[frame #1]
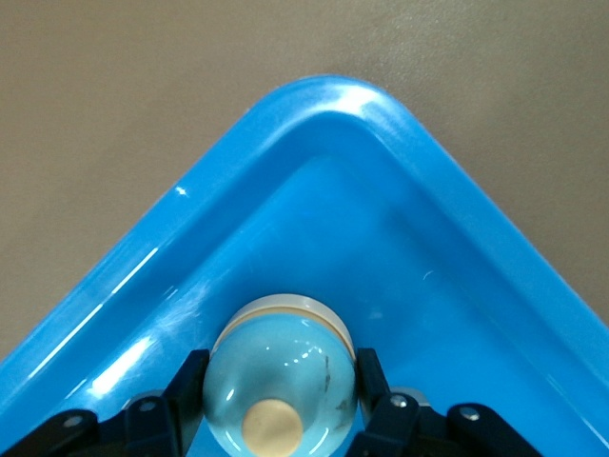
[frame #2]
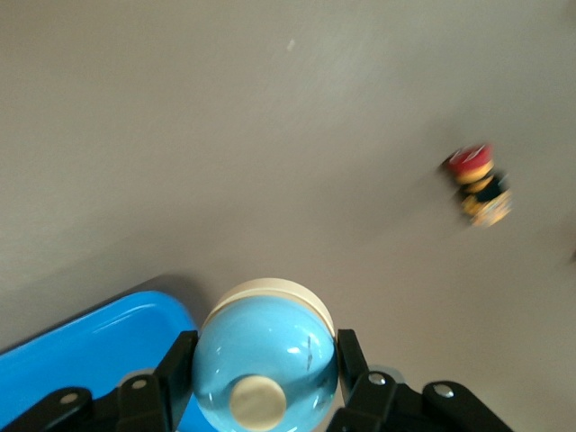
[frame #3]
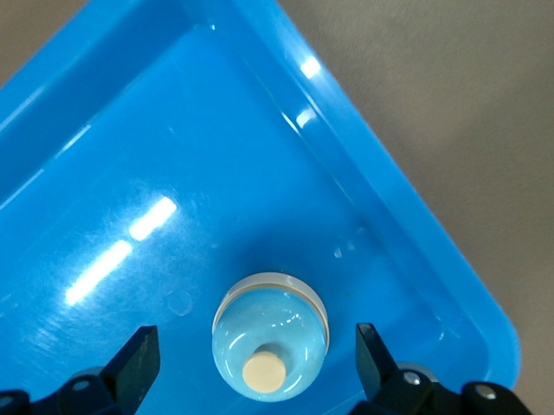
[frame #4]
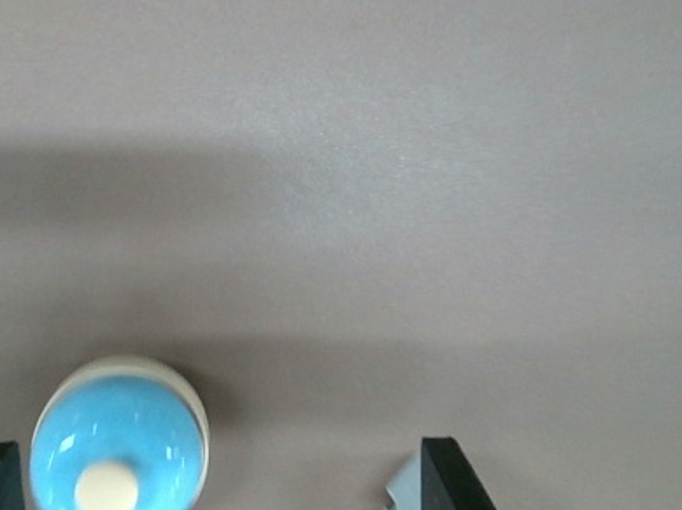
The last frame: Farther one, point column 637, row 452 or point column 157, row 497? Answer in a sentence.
For point column 637, row 452 versus point column 157, row 497, the deeper object is point column 637, row 452.
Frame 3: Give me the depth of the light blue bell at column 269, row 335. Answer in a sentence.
The depth of the light blue bell at column 269, row 335 is 16 cm.
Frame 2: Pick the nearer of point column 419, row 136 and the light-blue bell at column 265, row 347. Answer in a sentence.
Comparing point column 419, row 136 and the light-blue bell at column 265, row 347, the smaller distance from the camera belongs to the light-blue bell at column 265, row 347.
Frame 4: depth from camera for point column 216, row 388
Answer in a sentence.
The distance from the camera to point column 216, row 388 is 26 cm.
